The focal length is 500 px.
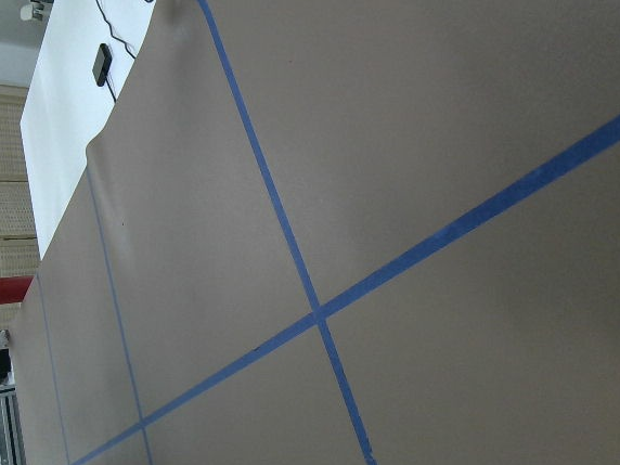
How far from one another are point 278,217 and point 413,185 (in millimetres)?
140

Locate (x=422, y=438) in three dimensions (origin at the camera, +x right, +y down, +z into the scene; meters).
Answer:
(0.069, 0.127, 0.310)

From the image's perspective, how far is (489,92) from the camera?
0.266 meters

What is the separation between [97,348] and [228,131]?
486 mm

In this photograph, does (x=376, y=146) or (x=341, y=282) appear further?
(x=341, y=282)

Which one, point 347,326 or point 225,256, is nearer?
point 347,326

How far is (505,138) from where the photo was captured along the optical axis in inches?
10.26

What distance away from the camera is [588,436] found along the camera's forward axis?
0.776 ft

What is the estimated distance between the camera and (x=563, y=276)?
0.794 ft

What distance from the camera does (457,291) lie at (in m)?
0.287

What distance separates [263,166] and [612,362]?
29.0 centimetres

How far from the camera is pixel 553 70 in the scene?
0.789ft

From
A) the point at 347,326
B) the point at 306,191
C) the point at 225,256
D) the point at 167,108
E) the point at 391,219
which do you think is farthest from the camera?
the point at 167,108

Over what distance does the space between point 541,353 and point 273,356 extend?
23.2 cm

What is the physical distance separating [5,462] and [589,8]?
6.821ft

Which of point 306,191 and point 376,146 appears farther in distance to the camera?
point 306,191

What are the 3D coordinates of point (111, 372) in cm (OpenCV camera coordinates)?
(-29.0, 20.4, 73.5)

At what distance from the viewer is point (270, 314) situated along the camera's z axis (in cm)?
42.6

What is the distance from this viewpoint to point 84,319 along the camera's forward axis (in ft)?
2.702

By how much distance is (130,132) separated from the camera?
2.101 ft

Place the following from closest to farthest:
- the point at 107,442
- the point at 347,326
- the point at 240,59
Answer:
the point at 347,326 < the point at 240,59 < the point at 107,442

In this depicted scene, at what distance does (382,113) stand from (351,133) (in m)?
0.029

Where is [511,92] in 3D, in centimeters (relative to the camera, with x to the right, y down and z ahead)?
(10.4, -7.3, 25.8)
